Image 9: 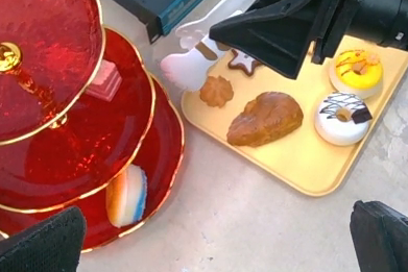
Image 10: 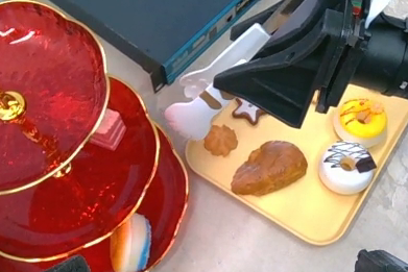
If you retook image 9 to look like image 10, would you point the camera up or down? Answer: Up
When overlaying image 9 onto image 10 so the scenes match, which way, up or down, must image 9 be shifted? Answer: Down
